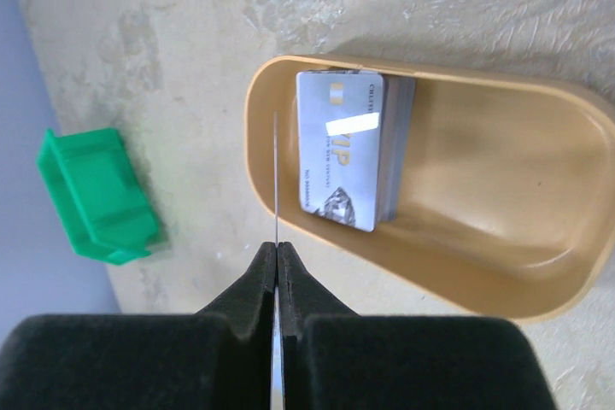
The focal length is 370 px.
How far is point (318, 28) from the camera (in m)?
0.227
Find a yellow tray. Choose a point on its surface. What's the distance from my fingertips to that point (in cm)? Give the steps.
Where the fingertips would meet: pixel (277, 249), depth ~ 15.0 cm
Yellow tray: pixel (499, 238), depth ~ 18.8 cm
Forward = object depth - fingertip depth = 18.8 - 15.0 = 3.8 cm
Right of the fingertips ~ 11.3 cm
Down from the fingertips ~ -0.1 cm
Distance = sqrt(forward**2 + right**2 + down**2) = sqrt(3.8**2 + 11.3**2 + (-0.1)**2) = 11.9 cm
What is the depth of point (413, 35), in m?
0.189
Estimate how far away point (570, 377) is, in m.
0.189
